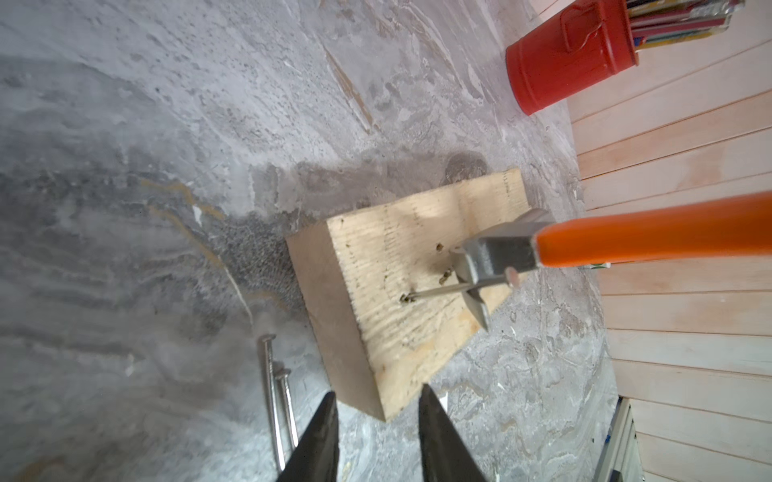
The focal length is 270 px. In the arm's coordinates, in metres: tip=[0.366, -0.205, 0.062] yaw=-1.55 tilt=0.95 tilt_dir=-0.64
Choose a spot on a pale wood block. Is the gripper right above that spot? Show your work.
Pale wood block: pixel (401, 317)
Where the gripper would land: (352, 390)
Error right in the image ≈ 0.018 m
Error up in the image ≈ 0.026 m
Image right, in the arm's axes = (cos(yaw), sin(yaw)) = (cos(-1.55), sin(-1.55)) = (0.021, -1.000)
Image up, in the arm's axes = (-sin(yaw), cos(yaw)) = (1.000, 0.021)
Move = error right × image right + error up × image up = 0.018 × (0.021, -1.000) + 0.026 × (1.000, 0.021) = (0.026, -0.017) m
Goal = tip + move = (0.366, -0.205) + (0.026, -0.017) = (0.392, -0.222) m
Length of the move = √(0.026² + (-0.017)²) = 0.031 m
Lined up (within 0.02 m)? 0.031 ≥ 0.02, so no
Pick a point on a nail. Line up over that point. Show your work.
Nail: pixel (442, 288)
Where the gripper would land: (352, 390)
Error right in the image ≈ 0.037 m
Error up in the image ≈ 0.038 m
Image right, in the arm's axes = (cos(yaw), sin(yaw)) = (cos(-1.55), sin(-1.55)) = (0.021, -1.000)
Image up, in the arm's axes = (-sin(yaw), cos(yaw)) = (1.000, 0.021)
Move = error right × image right + error up × image up = 0.037 × (0.021, -1.000) + 0.038 × (1.000, 0.021) = (0.039, -0.036) m
Goal = tip + move = (0.366, -0.205) + (0.039, -0.036) = (0.405, -0.241) m
Length of the move = √(0.039² + (-0.036)²) = 0.053 m
Lined up before moving (within 0.02 m)? 0.053 ≥ 0.02, so no
